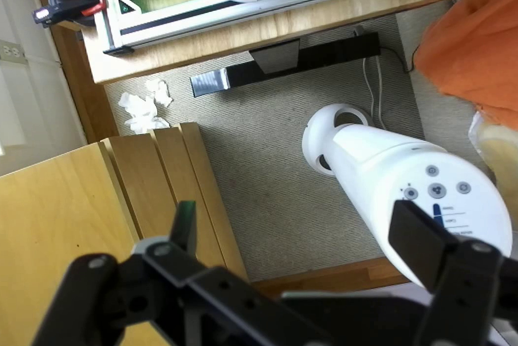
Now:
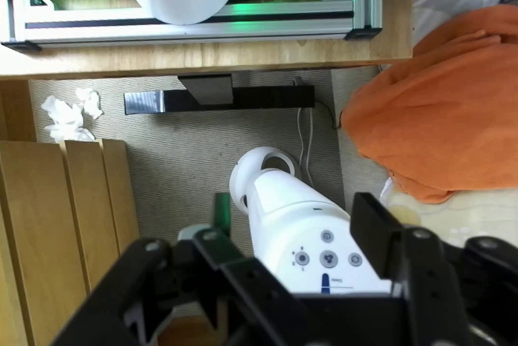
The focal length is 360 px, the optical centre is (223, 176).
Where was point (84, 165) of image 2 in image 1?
[171, 149]
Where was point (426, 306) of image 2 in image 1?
on the gripper
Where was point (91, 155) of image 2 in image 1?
[174, 140]
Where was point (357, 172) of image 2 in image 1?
[438, 113]
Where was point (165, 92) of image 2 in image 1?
[228, 68]
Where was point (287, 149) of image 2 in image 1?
[357, 102]
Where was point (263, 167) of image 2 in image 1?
[335, 124]
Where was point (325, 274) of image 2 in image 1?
[435, 204]
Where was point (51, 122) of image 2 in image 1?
[129, 117]
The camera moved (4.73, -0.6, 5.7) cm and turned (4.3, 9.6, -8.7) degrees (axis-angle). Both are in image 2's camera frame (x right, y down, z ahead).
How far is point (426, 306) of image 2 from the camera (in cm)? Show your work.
Same point in image 1: it moves with the camera, so can't triangulate
Estimated depth ≈ 8.1 cm
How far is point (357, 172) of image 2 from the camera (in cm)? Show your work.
Same point in image 1: (438, 113)
Lens distortion: small
With the camera's turn undone = (438, 113) rotated by (-4.3, -9.6, 8.7) degrees = (366, 170)
Disparity in x = 366 - 357 = 9 px, too small to triangulate
Estimated depth ≈ 97.6 cm
